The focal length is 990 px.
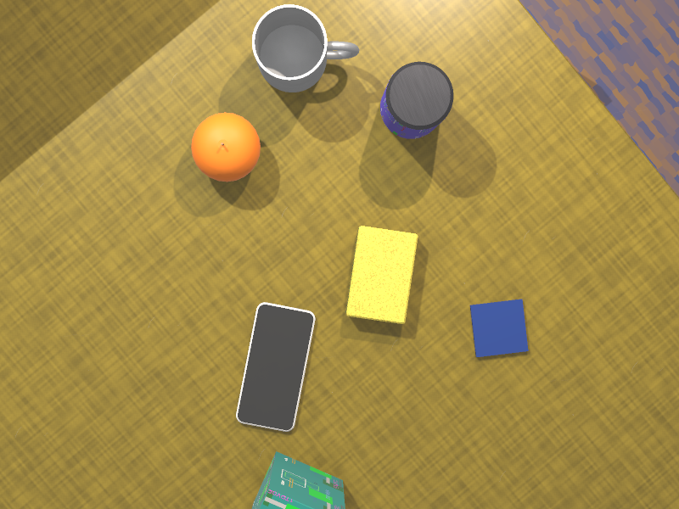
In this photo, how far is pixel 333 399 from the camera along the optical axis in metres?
1.18

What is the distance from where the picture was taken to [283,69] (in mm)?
1170

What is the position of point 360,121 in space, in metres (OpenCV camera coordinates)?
(0.025, -0.158, 1.177)

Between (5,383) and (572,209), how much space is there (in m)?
0.71

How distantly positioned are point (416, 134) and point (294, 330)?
0.891 ft

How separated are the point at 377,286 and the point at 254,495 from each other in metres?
0.29

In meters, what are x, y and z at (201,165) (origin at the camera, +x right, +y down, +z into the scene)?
(-0.156, -0.101, 1.120)

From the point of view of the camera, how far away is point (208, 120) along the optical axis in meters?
1.12

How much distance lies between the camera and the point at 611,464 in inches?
46.90

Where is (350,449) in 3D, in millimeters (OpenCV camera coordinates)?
(13, 234, 1185)

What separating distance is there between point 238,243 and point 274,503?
32.1 cm

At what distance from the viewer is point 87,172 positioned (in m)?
1.17

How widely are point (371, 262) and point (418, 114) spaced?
7.41 inches

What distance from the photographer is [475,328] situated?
117.9cm

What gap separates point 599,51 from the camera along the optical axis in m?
1.84

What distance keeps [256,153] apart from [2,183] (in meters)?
0.31

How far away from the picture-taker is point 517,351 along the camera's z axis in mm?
1180

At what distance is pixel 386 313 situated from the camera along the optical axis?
1153mm
